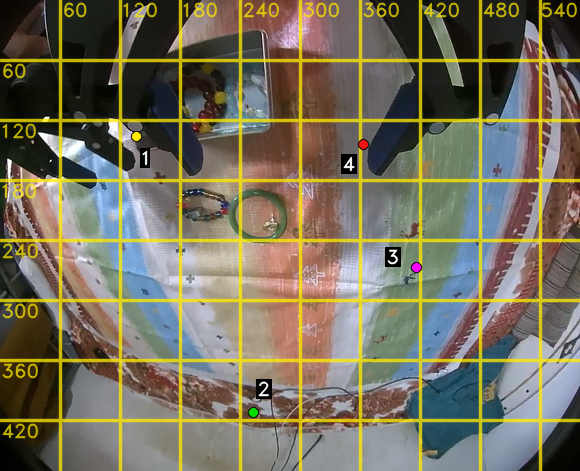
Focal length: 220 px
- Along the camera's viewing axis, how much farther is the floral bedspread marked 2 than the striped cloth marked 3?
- 33.1 cm
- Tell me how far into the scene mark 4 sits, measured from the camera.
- 20.8 cm
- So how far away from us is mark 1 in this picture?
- 17.1 cm
